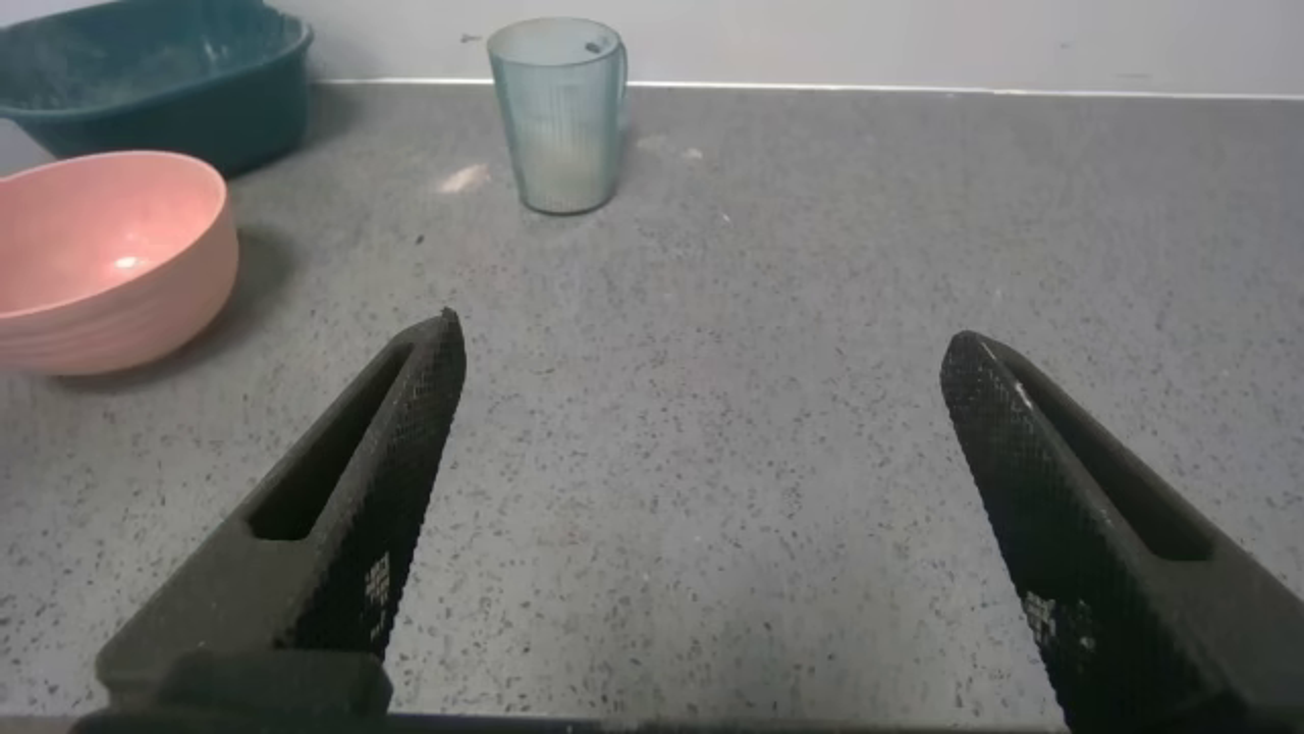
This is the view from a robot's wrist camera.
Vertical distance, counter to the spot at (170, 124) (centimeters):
6.2
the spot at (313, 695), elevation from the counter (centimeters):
19.9
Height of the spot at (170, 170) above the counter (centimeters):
6.6
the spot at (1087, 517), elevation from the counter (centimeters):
19.2
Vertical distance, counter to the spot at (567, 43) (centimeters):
9.2
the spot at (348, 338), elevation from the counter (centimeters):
0.0
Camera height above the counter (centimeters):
26.2
